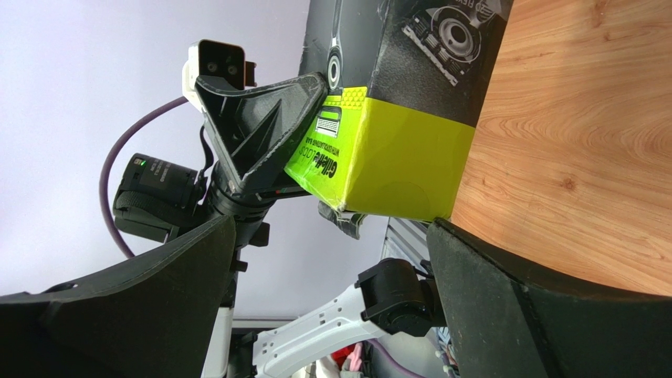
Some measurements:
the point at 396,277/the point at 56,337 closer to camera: the point at 56,337
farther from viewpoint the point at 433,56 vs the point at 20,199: the point at 20,199
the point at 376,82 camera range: 12.3 cm
